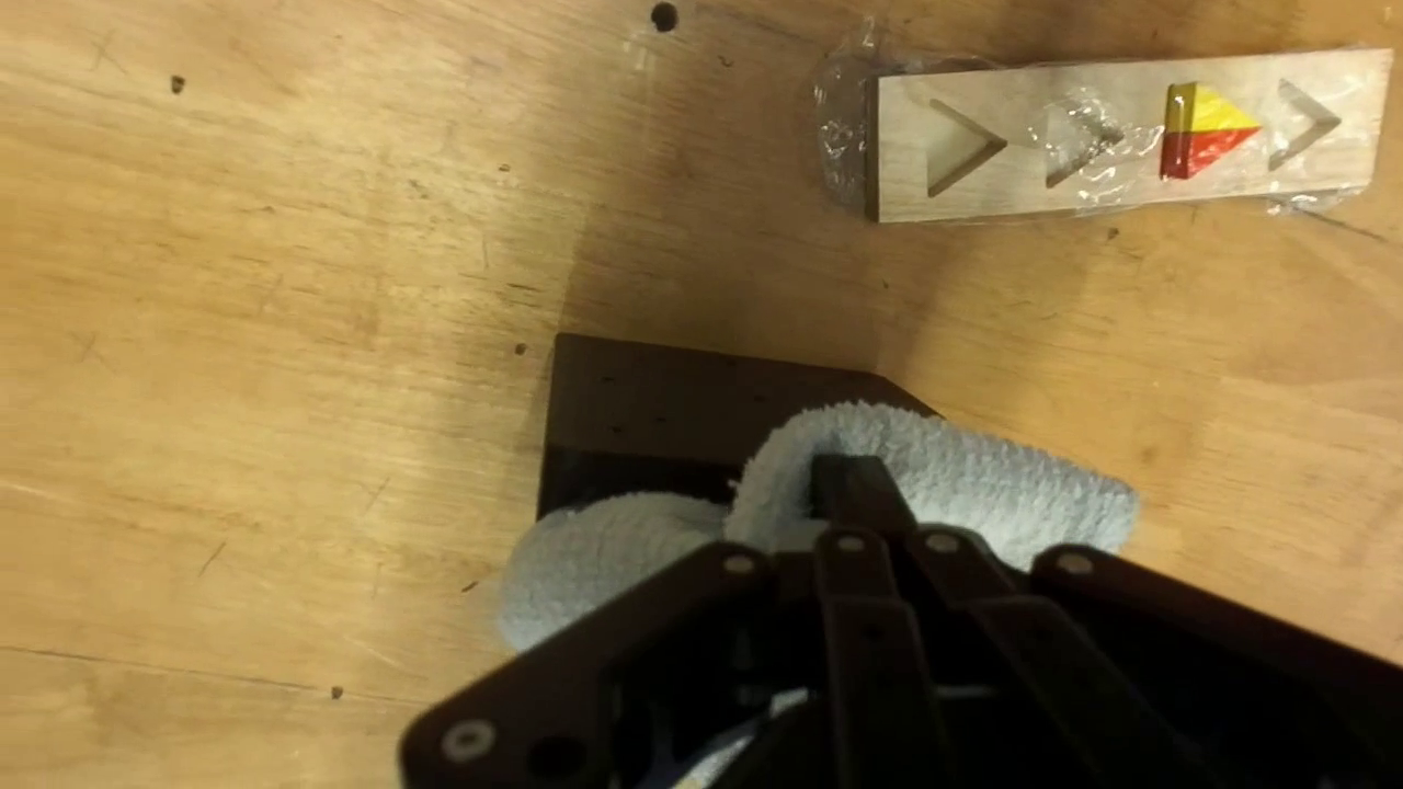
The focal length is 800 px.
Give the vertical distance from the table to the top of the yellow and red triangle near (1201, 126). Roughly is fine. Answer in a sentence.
It reaches 3 centimeters.
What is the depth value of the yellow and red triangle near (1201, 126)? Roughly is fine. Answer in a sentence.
I'd say 30 centimeters.
